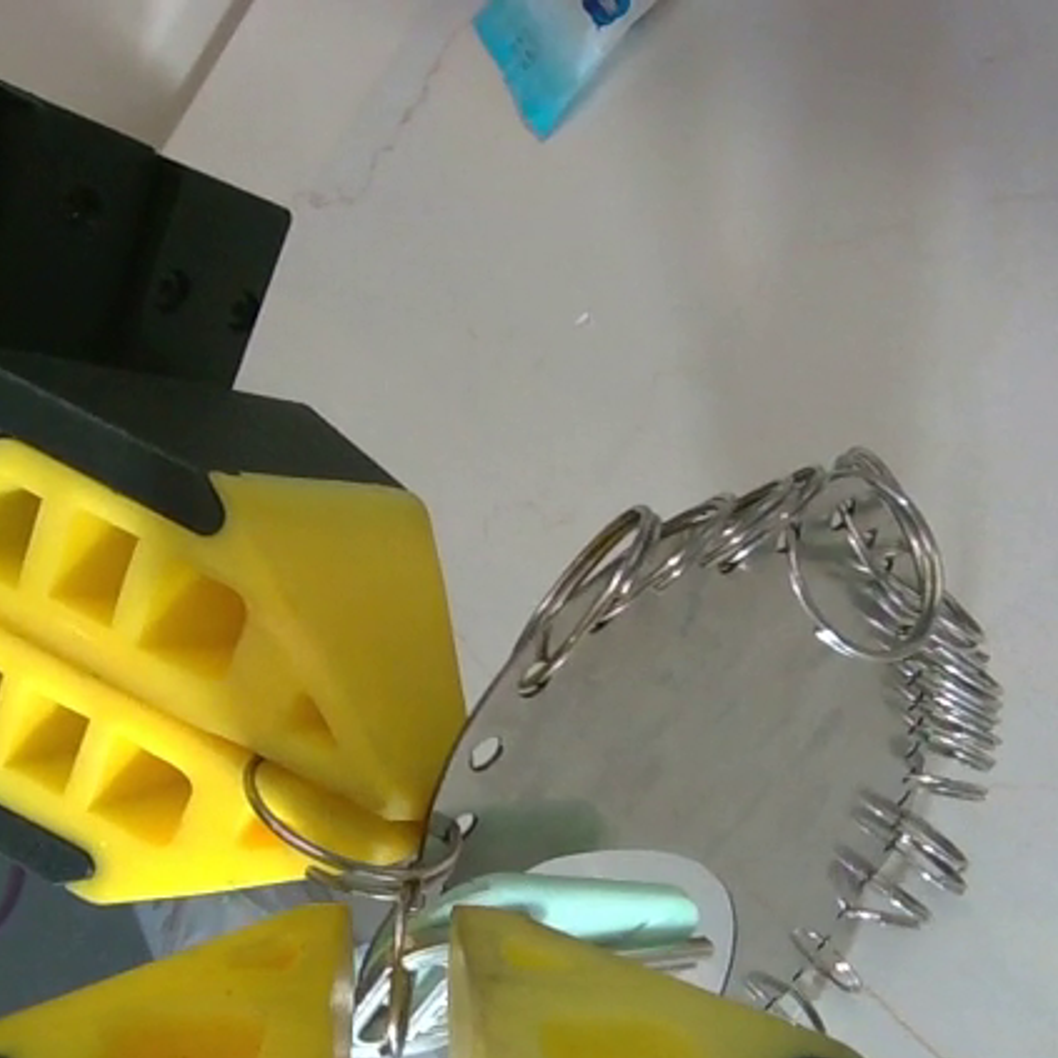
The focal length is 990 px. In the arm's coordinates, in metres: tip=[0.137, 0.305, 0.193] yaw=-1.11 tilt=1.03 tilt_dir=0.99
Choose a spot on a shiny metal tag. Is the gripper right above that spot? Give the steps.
Shiny metal tag: pixel (694, 676)
Spot straight below the gripper: (430, 952)
Error right in the image ≈ 0.016 m
Error up in the image ≈ 0.033 m
Image right, in the arm's axes = (cos(yaw), sin(yaw)) = (cos(-1.11), sin(-1.11)) = (0.445, -0.896)
Image up, in the arm's axes = (-sin(yaw), cos(yaw)) = (0.896, 0.445)
Move = error right × image right + error up × image up = 0.016 × (0.445, -0.896) + 0.033 × (0.896, 0.445) = (0.037, 0.000) m
New position = tip + move = (0.137, 0.305) + (0.037, 0.000) = (0.174, 0.305) m
Length of the move = √(0.037² + 0.000²) = 0.037 m
Lined up (within 0.02 m)? 0.037 ≥ 0.02, so no
